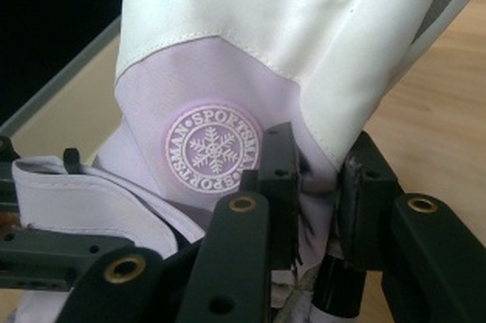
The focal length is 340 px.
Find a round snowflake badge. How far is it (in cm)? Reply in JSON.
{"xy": [212, 141], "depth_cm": 9.8}
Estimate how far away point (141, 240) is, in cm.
10.0
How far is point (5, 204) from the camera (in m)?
0.12
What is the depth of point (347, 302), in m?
0.09
